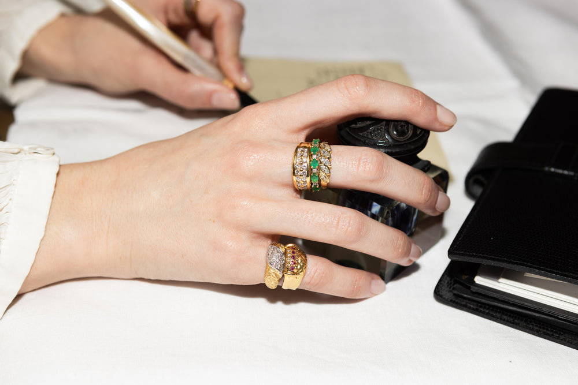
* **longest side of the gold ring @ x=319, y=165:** 2.0 centimetres
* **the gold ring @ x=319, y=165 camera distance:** 27.7 centimetres
